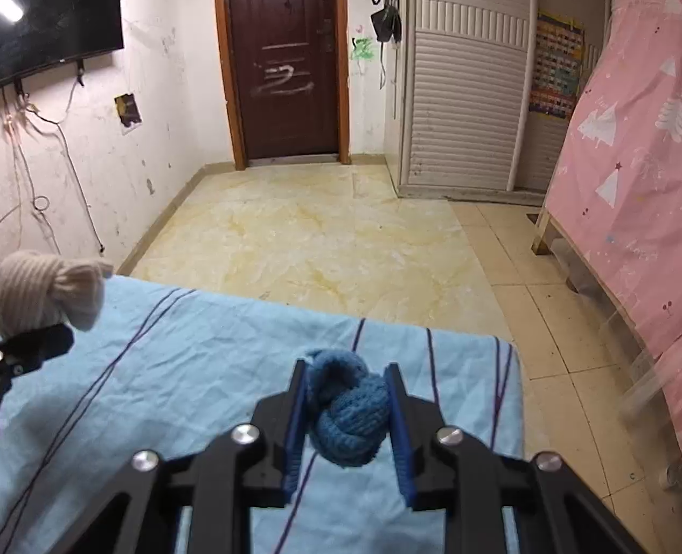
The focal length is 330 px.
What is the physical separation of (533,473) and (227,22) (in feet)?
8.558

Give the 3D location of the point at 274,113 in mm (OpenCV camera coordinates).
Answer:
(-499, -1230, 2253)

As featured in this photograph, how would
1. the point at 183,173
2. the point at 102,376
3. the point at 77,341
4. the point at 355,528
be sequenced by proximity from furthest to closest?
1. the point at 183,173
2. the point at 77,341
3. the point at 102,376
4. the point at 355,528

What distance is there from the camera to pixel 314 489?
14.0cm

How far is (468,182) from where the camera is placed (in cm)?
190.5

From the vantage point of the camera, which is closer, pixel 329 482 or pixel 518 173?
pixel 329 482

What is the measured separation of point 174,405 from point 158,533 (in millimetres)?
146

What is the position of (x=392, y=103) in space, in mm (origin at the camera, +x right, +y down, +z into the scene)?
(313, -1065, 1823)

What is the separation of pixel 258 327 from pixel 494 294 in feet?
4.306

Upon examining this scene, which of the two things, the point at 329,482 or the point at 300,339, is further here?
the point at 300,339

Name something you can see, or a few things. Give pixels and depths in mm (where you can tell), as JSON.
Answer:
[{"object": "pink curtain", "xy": [674, 214]}, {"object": "yellow marbled floor", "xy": [319, 236], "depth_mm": 1684}, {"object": "cloth", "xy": [179, 360], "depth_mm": 203}]

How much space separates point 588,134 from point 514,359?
1.414 meters

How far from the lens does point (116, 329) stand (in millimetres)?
224

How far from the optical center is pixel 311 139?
7.856 feet

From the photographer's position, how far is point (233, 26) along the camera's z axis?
5.853ft

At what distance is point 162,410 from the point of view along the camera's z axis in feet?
0.569

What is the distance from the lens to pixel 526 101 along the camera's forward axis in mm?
1522

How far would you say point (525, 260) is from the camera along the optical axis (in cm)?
149.7
